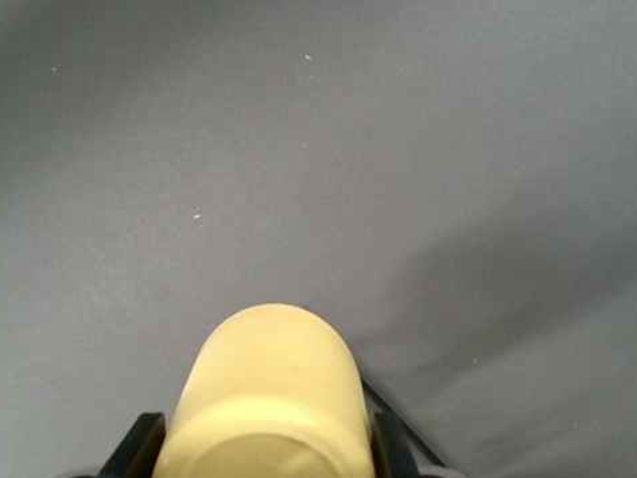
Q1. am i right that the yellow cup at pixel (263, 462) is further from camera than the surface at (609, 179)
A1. no

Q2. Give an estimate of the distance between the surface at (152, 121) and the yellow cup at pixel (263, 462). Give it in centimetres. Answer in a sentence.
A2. The actual distance between the surface at (152, 121) and the yellow cup at pixel (263, 462) is close to 29.5 cm.

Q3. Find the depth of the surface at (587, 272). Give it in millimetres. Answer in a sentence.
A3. Seen from the camera, the surface at (587, 272) lies at a depth of 328 mm.

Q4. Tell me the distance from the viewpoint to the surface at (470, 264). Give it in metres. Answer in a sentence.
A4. The surface at (470, 264) has a depth from the camera of 0.338 m.

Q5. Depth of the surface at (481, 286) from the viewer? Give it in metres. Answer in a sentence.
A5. The surface at (481, 286) sits 0.339 m from the camera.

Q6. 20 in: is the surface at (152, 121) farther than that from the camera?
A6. no

